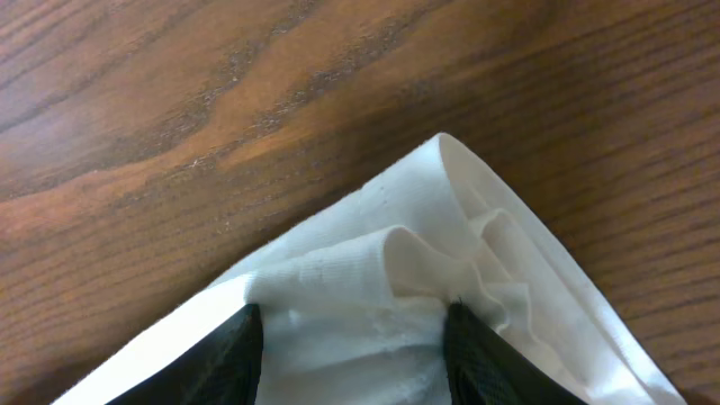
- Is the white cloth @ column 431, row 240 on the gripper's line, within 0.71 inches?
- No.
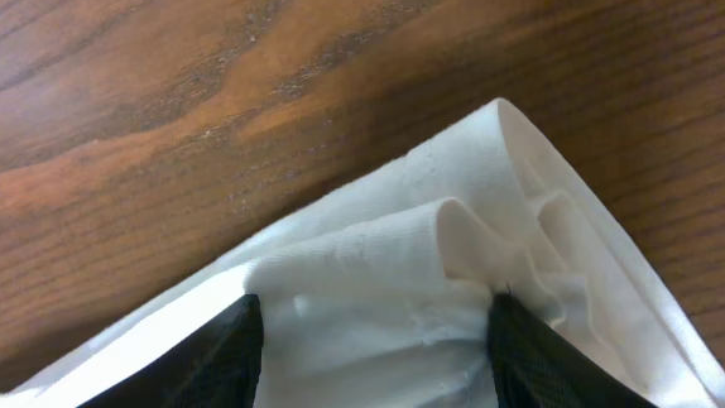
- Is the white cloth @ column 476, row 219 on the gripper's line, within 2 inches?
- Yes.
